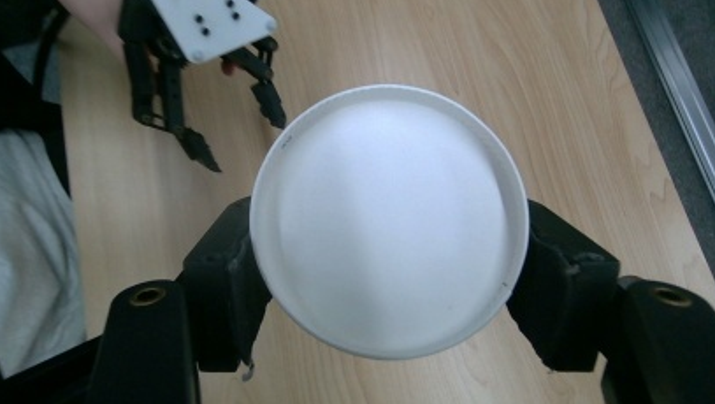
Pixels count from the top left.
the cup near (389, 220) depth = 8.1 cm
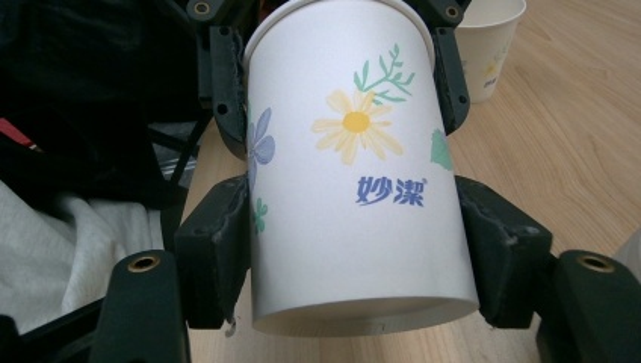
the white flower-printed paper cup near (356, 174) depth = 6.8 cm
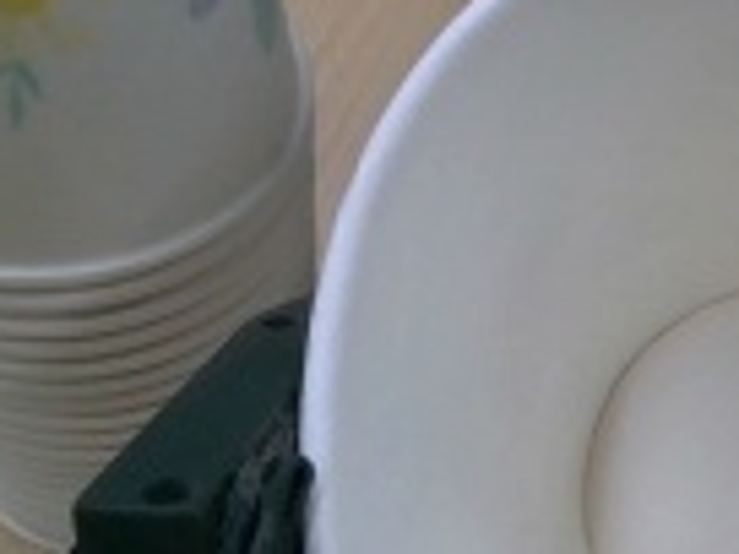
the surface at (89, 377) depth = 19.4 cm
